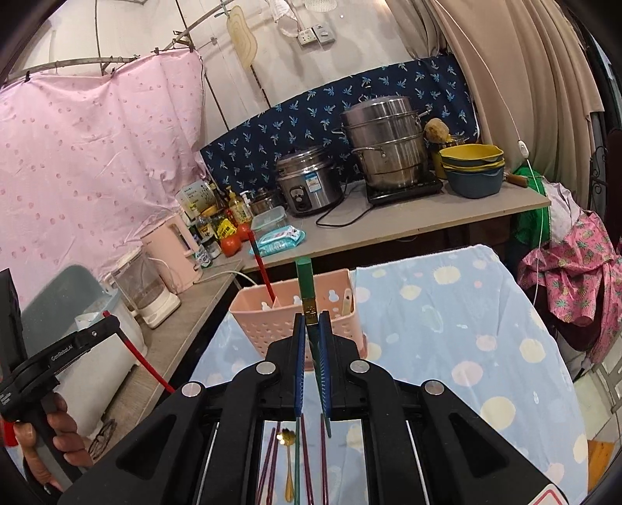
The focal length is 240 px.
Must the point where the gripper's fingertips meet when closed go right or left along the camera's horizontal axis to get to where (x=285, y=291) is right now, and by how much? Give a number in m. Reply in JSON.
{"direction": "left", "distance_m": 0.045}

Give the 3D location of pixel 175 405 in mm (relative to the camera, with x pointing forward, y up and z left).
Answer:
(53, -42, 40)

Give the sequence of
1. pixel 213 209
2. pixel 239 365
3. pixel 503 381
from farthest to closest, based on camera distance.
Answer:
1. pixel 213 209
2. pixel 239 365
3. pixel 503 381

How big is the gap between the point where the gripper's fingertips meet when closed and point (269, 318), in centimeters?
22.0

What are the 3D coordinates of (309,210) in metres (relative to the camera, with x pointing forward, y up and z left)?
(0.964, 0.204, 0.012)

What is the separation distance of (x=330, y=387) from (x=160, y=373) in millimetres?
537

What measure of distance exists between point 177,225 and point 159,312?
28.6 centimetres

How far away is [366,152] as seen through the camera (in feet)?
2.47

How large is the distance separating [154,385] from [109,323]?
0.32m

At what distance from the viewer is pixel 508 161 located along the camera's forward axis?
0.75 meters

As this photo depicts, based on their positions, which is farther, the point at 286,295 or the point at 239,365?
the point at 239,365

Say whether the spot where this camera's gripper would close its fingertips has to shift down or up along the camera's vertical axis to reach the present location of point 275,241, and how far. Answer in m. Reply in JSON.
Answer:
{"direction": "up", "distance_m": 0.103}

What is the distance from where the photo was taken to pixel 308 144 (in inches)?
43.15

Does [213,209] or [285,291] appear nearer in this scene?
[285,291]

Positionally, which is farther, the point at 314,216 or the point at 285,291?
the point at 314,216

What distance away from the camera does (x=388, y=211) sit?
0.78 metres

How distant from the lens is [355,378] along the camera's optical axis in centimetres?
7.2

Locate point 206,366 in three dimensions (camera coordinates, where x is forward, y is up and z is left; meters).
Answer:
(0.463, -0.234, 0.237)

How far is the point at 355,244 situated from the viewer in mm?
674

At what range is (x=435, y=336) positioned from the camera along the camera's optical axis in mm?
348

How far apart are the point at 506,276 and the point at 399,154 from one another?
521 millimetres

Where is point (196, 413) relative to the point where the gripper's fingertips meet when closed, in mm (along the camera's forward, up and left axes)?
(-76, -7, 34)

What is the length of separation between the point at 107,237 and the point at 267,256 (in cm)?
61.9

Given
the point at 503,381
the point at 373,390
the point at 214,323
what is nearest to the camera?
the point at 373,390

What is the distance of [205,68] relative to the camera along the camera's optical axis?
0.98 meters

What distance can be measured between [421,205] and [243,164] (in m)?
0.96

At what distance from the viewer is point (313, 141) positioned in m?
1.08
